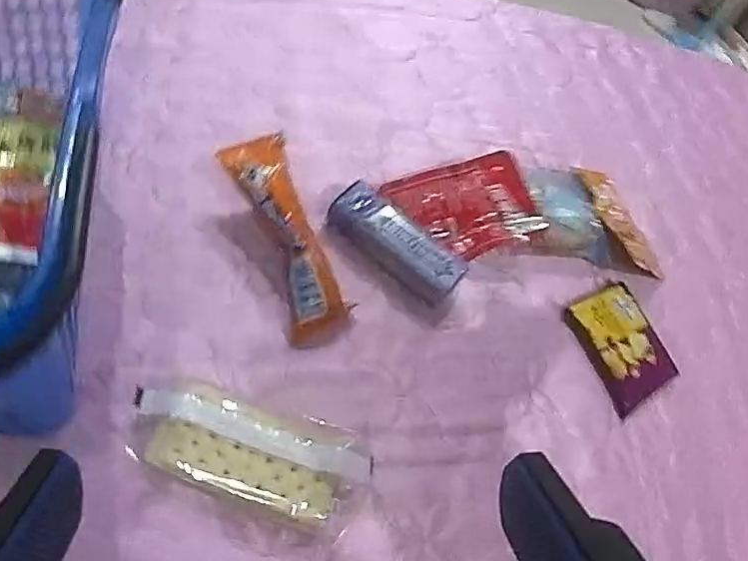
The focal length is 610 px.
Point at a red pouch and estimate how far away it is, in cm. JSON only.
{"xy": [463, 204], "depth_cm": 33.4}
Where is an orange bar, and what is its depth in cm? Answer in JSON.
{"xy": [289, 239], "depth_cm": 29.4}
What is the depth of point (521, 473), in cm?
9.9
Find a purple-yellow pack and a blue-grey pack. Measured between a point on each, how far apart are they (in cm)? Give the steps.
Purple-yellow pack: at (623, 348), depth ≈ 30.7 cm
Blue-grey pack: at (393, 244), depth ≈ 30.9 cm
Gap across the image ≈ 14.6 cm
Depth gap = 30.9 - 30.7 = 0.2 cm
Distance = √(gap across the image² + depth gap²) = √(14.6² + 0.2²) = 14.6 cm
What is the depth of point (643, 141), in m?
0.424
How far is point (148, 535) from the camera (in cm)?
23.6
